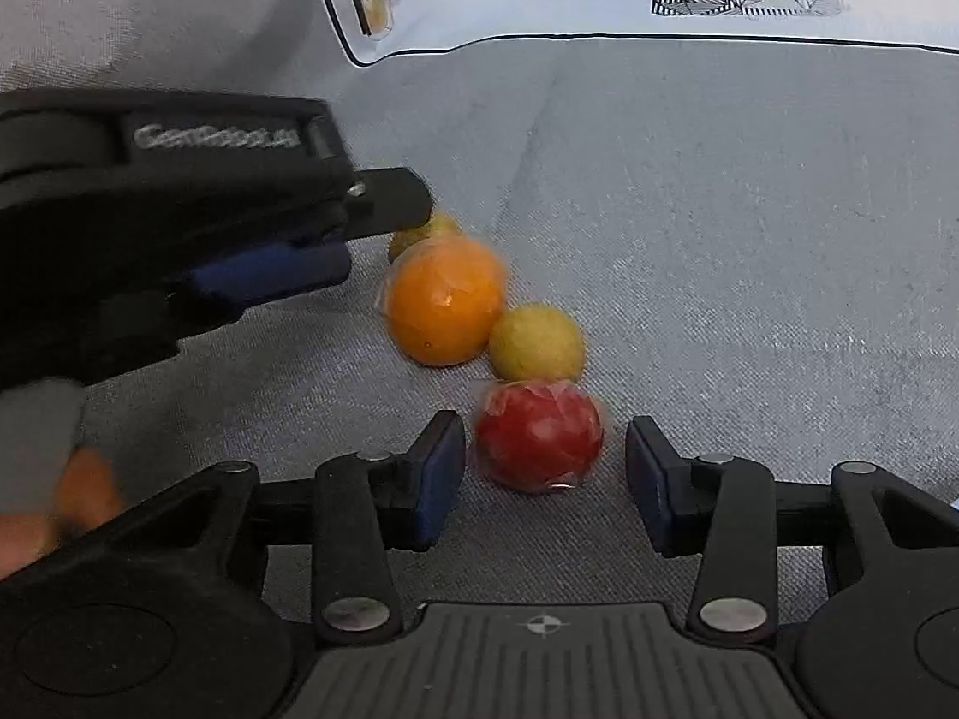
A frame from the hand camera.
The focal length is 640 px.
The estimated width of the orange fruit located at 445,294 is 1.4 in.
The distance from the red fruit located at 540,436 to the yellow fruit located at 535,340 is 1.3 in.
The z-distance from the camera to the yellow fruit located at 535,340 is 7.1 in.
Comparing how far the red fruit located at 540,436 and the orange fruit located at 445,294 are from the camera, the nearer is the red fruit.
